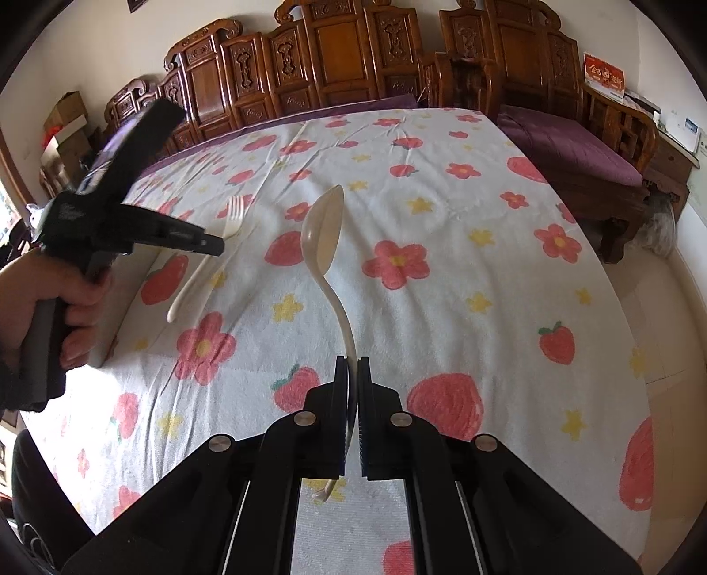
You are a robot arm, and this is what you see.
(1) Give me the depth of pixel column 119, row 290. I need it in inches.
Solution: It's 9.6 in away.
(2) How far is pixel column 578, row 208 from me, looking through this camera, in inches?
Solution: Pixel column 578, row 208 sits about 22.8 in away.
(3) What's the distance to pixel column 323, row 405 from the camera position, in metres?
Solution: Somewhere near 0.089 m.
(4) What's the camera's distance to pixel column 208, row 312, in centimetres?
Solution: 22.8 cm, roughly.
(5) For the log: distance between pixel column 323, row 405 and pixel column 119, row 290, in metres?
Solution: Around 0.318 m, point to point.
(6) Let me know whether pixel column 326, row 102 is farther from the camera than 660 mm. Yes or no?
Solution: Yes
